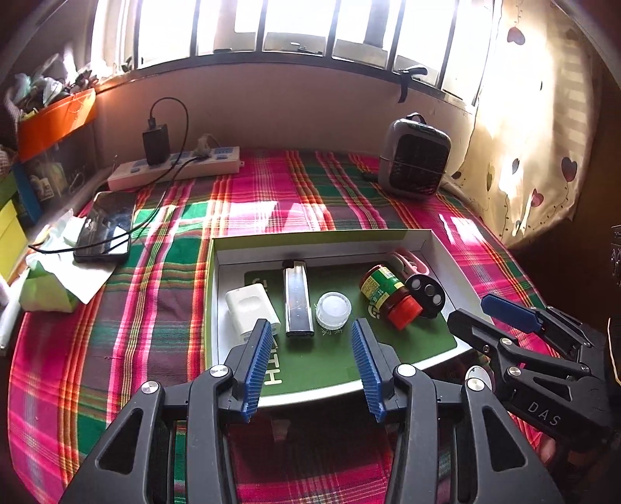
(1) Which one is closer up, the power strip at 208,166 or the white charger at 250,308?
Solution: the white charger
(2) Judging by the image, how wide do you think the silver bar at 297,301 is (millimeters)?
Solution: approximately 20 millimeters
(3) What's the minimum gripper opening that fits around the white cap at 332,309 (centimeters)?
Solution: approximately 2.8 centimeters
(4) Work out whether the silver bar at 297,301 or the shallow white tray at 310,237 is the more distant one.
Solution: the shallow white tray
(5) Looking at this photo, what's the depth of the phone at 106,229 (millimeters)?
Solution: approximately 215 millimeters
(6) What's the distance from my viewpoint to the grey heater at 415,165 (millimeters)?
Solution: approximately 342 millimeters
